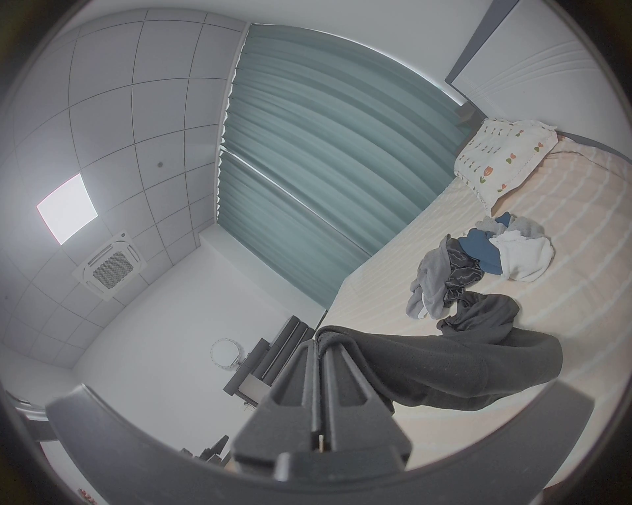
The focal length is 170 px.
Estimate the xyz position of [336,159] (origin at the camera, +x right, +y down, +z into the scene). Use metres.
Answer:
(0.202, -0.898, 1.520)

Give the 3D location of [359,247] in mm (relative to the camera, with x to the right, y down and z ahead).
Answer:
(524, -66, 1998)

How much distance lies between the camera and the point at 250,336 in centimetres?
265.3

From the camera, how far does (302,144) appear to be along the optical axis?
5.134ft

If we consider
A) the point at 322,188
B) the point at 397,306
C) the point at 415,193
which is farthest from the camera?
the point at 322,188

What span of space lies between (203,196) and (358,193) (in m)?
2.45

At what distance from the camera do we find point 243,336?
2616 mm

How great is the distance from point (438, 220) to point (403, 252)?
294mm

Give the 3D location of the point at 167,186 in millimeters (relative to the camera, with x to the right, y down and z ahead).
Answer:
(-1923, -852, 1680)

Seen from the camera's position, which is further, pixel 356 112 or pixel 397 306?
pixel 356 112

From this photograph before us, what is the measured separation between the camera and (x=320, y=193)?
1.82 metres

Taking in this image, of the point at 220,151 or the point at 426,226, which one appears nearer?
the point at 426,226

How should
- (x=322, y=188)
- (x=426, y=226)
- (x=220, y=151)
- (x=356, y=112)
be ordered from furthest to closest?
(x=220, y=151) → (x=322, y=188) → (x=356, y=112) → (x=426, y=226)

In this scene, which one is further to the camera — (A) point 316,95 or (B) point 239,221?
(B) point 239,221

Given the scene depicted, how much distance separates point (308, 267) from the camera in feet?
8.72

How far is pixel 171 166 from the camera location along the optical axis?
1.55 m

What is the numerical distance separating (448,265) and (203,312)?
3.33 meters

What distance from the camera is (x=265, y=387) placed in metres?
2.22

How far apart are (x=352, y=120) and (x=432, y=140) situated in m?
0.70

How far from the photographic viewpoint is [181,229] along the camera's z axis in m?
2.41

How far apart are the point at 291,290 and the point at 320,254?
1.13m

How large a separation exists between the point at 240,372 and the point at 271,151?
2987 mm

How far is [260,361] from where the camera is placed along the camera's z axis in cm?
225.7
